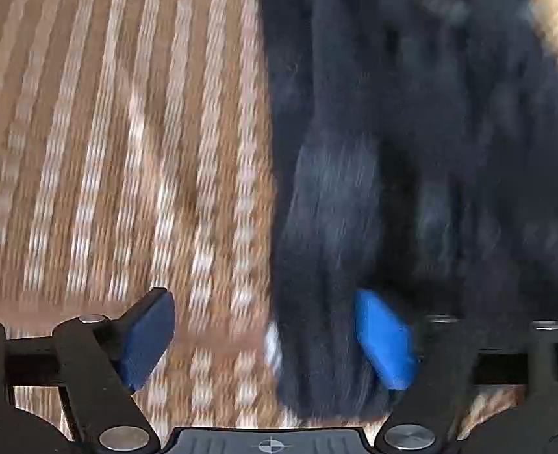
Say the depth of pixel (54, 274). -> 7.8 inches
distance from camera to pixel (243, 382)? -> 8.3 inches
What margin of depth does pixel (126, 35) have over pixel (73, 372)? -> 6.7 inches
